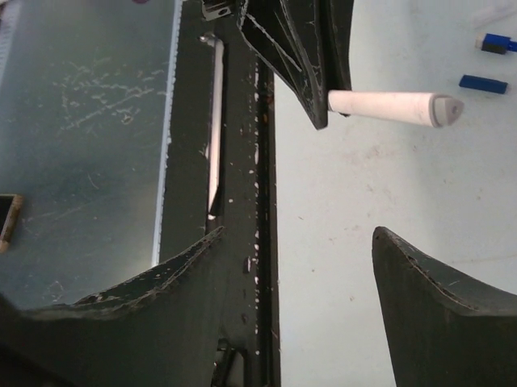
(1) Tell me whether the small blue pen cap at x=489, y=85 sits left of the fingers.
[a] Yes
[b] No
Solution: b
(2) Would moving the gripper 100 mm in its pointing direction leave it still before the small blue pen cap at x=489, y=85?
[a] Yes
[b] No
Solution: a
